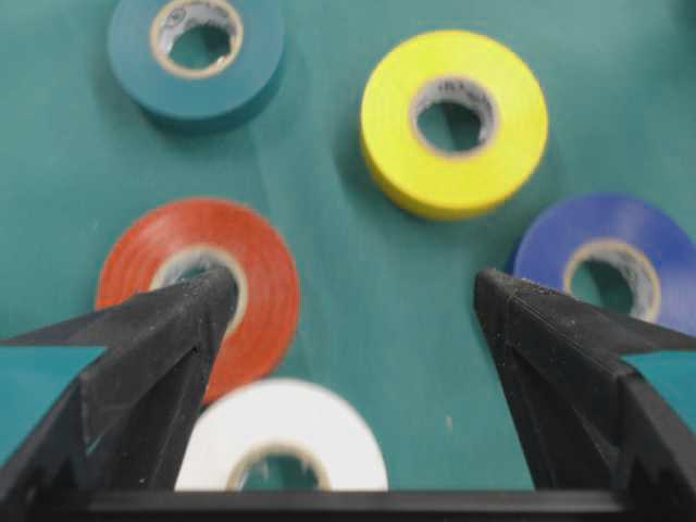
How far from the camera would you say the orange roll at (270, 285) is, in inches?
10.0 inches or so.
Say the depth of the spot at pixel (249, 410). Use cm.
It's about 24.0 centimetres away.
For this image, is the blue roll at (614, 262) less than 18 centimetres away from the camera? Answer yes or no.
No.
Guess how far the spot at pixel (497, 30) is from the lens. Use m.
Roughly 0.305 metres from the viewpoint.
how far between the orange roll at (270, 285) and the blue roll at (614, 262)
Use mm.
134 millimetres
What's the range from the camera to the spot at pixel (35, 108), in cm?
That's 29.1 centimetres.
